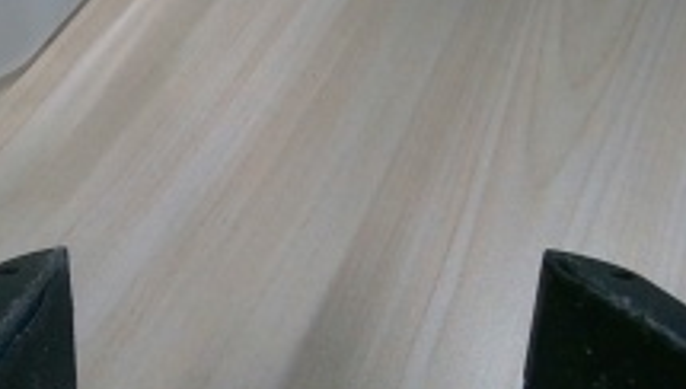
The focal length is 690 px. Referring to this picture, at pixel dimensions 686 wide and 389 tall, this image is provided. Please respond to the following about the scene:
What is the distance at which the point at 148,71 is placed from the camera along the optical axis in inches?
6.83

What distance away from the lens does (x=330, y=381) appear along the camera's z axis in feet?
0.47

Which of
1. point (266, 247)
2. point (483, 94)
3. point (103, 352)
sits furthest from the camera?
point (483, 94)

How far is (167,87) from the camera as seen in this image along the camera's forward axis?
172mm

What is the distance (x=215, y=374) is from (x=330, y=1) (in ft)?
0.37

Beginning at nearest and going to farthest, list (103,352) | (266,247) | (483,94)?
(103,352) → (266,247) → (483,94)

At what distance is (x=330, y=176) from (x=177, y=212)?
0.04m

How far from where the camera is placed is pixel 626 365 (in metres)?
0.08

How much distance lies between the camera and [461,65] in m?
0.20

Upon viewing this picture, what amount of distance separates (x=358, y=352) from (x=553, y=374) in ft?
0.20

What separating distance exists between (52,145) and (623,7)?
0.18 metres

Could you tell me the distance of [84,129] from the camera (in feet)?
0.53

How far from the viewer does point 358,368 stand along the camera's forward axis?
14.8 centimetres

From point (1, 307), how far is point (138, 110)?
0.332 feet

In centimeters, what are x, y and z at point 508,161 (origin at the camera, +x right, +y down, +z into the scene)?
(4.2, -0.8, 18.9)

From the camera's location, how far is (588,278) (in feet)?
0.30

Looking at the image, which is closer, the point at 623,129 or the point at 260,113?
the point at 260,113

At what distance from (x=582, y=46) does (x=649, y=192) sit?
0.05 metres

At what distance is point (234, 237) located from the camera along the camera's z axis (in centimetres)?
15.6

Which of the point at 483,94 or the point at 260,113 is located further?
the point at 483,94

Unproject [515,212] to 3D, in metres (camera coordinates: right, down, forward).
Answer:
(0.042, 0.005, 0.181)

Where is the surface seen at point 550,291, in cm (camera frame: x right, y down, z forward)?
(2.7, 1.3, 9.6)

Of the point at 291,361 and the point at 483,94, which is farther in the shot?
the point at 483,94
